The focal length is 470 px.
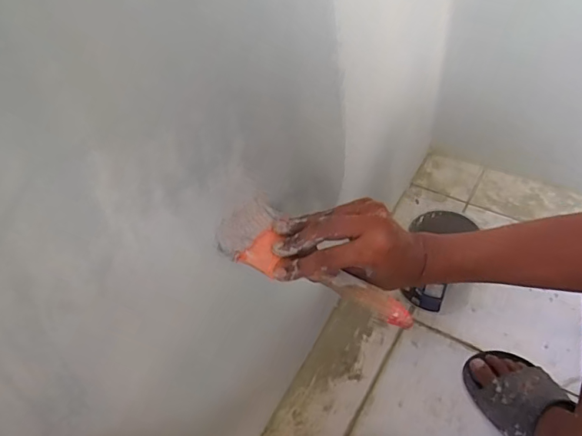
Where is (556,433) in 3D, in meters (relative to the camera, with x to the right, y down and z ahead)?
(0.321, 0.261, 0.565)

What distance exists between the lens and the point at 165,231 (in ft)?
1.156

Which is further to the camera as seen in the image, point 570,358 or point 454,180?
point 454,180

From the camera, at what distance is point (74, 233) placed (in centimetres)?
27.6

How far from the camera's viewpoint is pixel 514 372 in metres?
0.672

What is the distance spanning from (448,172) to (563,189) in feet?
0.724

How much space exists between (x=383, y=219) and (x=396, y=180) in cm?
68.3

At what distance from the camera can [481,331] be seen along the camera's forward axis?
0.756 metres

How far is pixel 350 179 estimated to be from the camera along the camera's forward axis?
105.5 cm

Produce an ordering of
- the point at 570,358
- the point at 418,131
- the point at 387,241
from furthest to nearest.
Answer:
1. the point at 418,131
2. the point at 570,358
3. the point at 387,241

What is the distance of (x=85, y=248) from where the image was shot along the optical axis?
0.942ft

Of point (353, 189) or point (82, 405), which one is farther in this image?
point (353, 189)

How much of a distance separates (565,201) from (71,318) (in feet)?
3.051

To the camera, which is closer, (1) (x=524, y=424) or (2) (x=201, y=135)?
(2) (x=201, y=135)

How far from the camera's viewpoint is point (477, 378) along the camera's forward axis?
682 mm

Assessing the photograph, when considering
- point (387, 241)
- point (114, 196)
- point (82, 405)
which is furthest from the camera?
point (387, 241)

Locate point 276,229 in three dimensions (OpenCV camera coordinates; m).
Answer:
(-0.014, 0.011, 0.432)

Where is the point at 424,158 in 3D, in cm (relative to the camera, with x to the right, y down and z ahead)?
(28.9, -13.0, 101.4)

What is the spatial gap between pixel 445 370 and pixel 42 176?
65.7 cm

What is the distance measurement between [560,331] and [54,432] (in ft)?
2.311

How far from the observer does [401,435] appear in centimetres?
66.8

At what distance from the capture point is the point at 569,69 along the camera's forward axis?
75.8 cm

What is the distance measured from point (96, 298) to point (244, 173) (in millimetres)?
172
